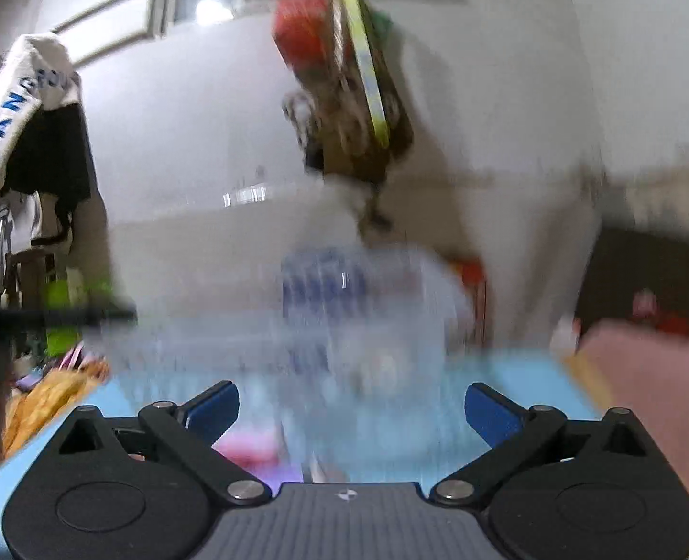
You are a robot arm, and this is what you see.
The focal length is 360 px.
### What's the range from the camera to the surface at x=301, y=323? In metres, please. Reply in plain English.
The surface at x=301, y=323 has a depth from the camera of 0.189 m.

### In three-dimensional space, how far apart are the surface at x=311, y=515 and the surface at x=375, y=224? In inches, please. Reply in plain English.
A straight line from the surface at x=311, y=515 to the surface at x=375, y=224 would be 40.7 in long.

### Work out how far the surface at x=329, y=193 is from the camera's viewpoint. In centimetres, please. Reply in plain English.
The surface at x=329, y=193 appears at a camera distance of 107.0 cm.

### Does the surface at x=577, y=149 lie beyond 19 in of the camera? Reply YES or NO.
YES

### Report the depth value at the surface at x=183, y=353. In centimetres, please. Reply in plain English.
The distance between the lens and the surface at x=183, y=353 is 19.0 cm.

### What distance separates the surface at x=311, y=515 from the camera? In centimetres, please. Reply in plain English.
The distance from the camera to the surface at x=311, y=515 is 4.9 cm.

